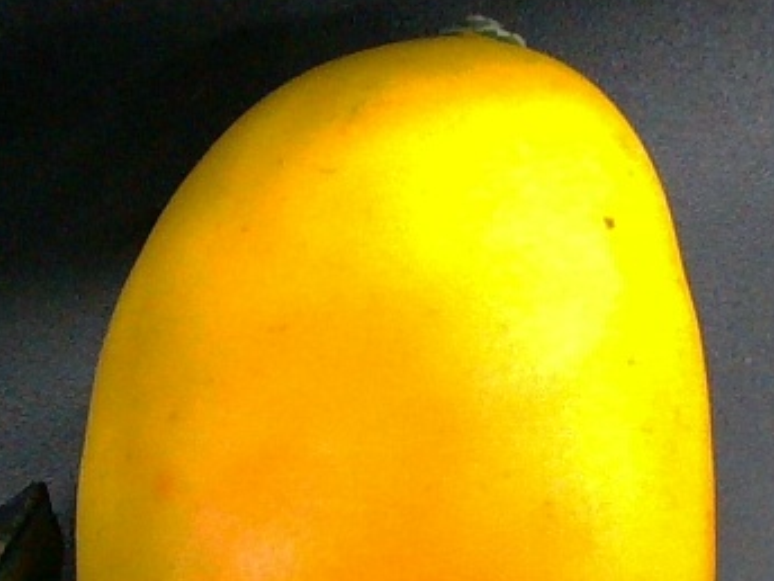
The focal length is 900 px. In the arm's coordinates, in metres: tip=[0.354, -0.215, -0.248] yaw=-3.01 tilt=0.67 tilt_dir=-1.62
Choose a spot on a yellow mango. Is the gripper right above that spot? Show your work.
Yellow mango: at (399, 498)
Spot straight below the gripper: (401, 507)
Gap right in the picture ≈ -0.008 m
Gap up in the picture ≈ 0.003 m
Picture right, in the arm's axes = (cos(yaw), sin(yaw)) = (cos(-3.01), sin(-3.01)) = (-0.991, -0.131)
Picture up, in the arm's axes = (-sin(yaw), cos(yaw)) = (0.131, -0.991)
Move = gap right × picture right + gap up × picture up = -0.008 × (-0.991, -0.131) + 0.003 × (0.131, -0.991) = (0.008, -0.002) m
Target = tip + move = (0.354, -0.215) + (0.008, -0.002) = (0.362, -0.217) m
Distance to move = √(0.008² + (-0.002)²) = 0.008 m
Lined up (within 0.02 m)? 0.008 < 0.02, so yes
